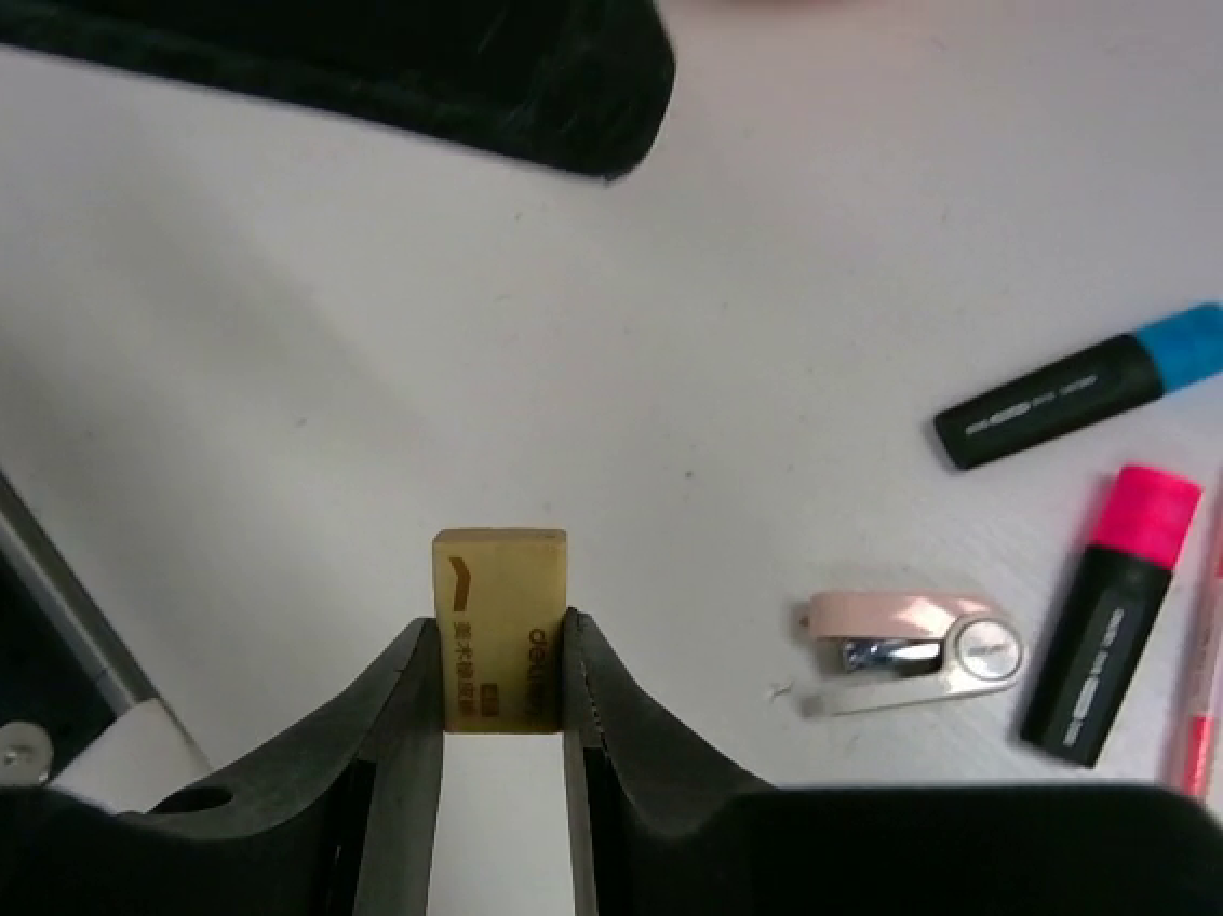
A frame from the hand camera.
the blue-capped highlighter located at (1133, 368) range from camera (m): 0.299
max dimension of the pink-capped highlighter located at (1124, 573) (m): 0.104
depth of the pink-capped highlighter located at (1124, 573) (m): 0.284
